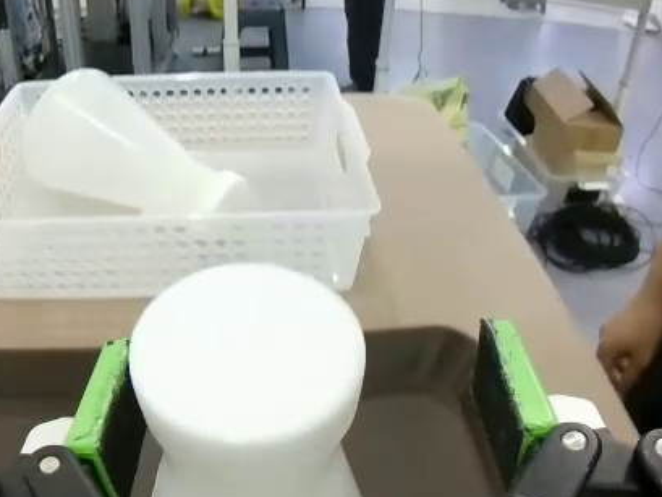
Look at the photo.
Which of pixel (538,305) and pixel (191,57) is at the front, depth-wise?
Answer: Pixel (538,305).
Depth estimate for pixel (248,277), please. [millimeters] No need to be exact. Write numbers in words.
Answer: One hundred thirty-seven millimetres.
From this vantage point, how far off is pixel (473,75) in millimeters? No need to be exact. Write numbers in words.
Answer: Two thousand nine hundred fourteen millimetres.
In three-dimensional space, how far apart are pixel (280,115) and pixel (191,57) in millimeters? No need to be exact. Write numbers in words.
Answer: Two thousand seven hundred fifty-three millimetres.
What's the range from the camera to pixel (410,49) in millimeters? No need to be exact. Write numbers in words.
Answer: Three thousand eighty-eight millimetres.
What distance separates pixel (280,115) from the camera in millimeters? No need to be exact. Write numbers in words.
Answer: Five hundred eight millimetres.
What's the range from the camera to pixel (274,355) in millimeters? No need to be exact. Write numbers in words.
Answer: One hundred twenty-three millimetres.
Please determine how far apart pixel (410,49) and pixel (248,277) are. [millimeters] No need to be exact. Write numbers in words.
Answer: Three thousand one hundred eighty-one millimetres.
